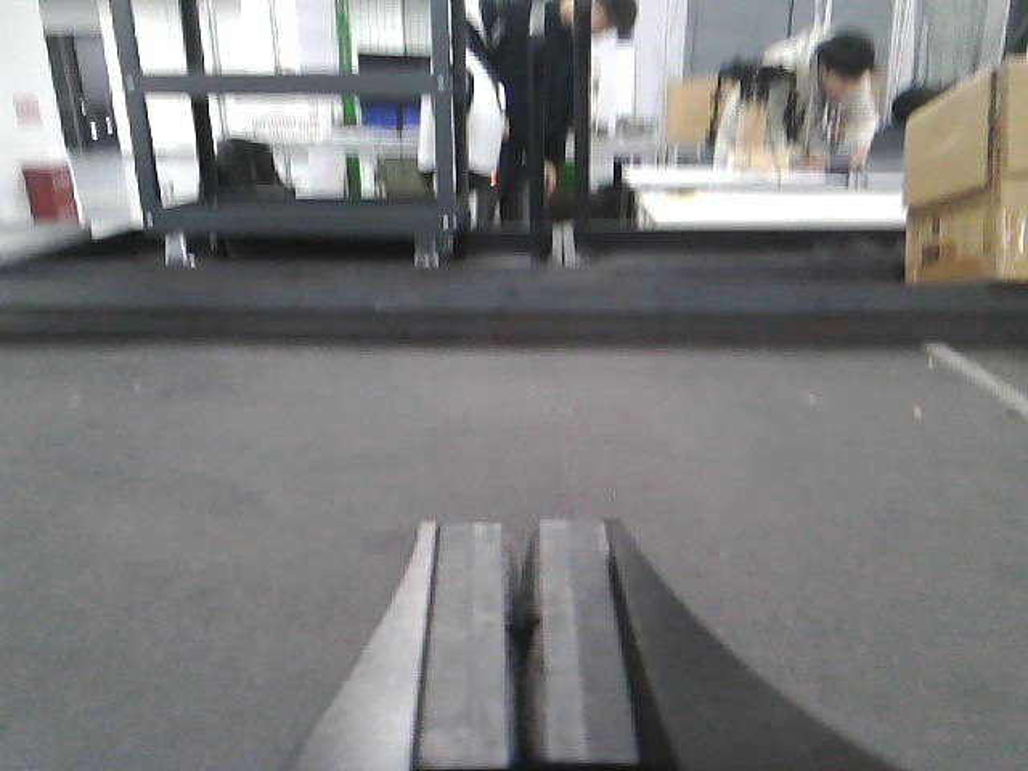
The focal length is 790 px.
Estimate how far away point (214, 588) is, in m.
0.527
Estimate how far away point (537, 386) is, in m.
0.853
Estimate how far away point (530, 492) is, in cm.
64.4
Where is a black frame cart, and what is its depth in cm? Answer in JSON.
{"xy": [429, 220], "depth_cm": 153.6}
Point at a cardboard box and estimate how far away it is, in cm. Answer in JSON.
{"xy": [969, 137], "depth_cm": 94.8}
